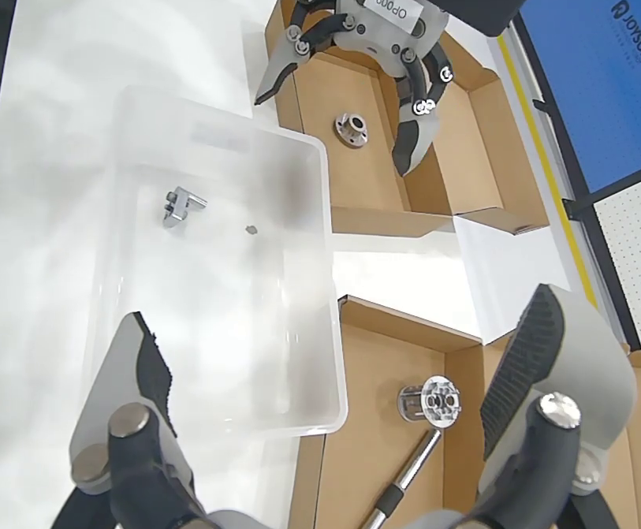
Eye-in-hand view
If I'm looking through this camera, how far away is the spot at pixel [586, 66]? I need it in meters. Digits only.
1.905

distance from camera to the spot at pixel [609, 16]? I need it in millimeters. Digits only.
1791

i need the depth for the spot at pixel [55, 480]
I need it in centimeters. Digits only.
29.8

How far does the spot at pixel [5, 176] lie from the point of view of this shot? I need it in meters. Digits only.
0.349

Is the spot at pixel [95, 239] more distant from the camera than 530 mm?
Nope

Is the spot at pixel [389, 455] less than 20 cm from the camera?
Nope

